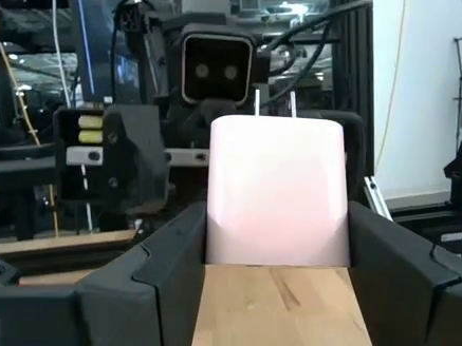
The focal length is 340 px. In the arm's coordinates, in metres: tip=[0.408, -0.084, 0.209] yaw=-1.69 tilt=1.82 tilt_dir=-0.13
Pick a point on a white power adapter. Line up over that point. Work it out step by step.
White power adapter: at (277, 189)
Spot straight below the gripper: below the image
Error right in the image ≈ 0.000 m
Error up in the image ≈ -0.015 m, ignoring height (the point only appears above the landing spot because of the viewpoint)
Image right, in the arm's axes = (cos(yaw), sin(yaw)) = (cos(-1.69), sin(-1.69)) = (-0.119, -0.993)
Image up, in the arm's axes = (-sin(yaw), cos(yaw)) = (0.993, -0.119)
Move = error right × image right + error up × image up = 0.000 × (-0.119, -0.993) + (-0.015) × (0.993, -0.119) = (-0.015, 0.002) m
New position = tip + move = (0.408, -0.084) + (-0.015, 0.002) = (0.393, -0.082) m
Length of the move = √((-0.015)² + 0.002²) = 0.015 m
Lined up before moving (within 0.02 m)? 0.015 < 0.02, so yes
